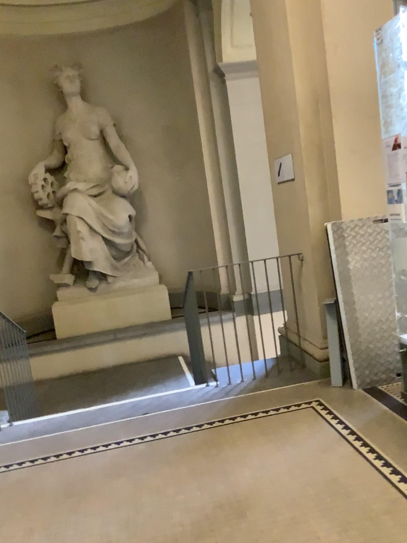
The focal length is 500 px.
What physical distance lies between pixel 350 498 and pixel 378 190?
2210mm

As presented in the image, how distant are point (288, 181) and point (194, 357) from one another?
1.70 m

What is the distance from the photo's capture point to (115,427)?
3.54 metres

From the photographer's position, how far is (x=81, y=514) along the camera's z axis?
8.35 ft

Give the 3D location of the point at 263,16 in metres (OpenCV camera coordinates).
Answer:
(0.46, -1.97, 3.87)

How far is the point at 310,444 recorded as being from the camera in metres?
2.93

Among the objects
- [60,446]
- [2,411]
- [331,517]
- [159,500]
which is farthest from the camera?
[2,411]

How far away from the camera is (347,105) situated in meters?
3.71

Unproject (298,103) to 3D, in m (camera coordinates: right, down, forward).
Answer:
(0.73, -1.30, 3.86)

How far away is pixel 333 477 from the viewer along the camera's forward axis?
2.56 meters

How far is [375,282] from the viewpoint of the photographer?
372 cm

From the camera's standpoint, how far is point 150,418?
363cm

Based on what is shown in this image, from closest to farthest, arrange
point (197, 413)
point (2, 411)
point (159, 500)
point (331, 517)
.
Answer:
point (331, 517) < point (159, 500) < point (197, 413) < point (2, 411)

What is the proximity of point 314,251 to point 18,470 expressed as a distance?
105 inches

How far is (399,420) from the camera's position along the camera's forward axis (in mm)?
3083

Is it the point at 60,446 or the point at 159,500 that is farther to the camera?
the point at 60,446

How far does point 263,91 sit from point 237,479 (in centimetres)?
308

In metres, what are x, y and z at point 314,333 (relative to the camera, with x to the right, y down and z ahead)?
(0.94, 0.53, 4.18)

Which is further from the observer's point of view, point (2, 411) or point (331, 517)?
point (2, 411)

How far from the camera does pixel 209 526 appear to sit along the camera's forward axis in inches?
90.7

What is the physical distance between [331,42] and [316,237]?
1427mm

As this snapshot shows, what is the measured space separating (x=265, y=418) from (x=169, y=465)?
31.0 inches
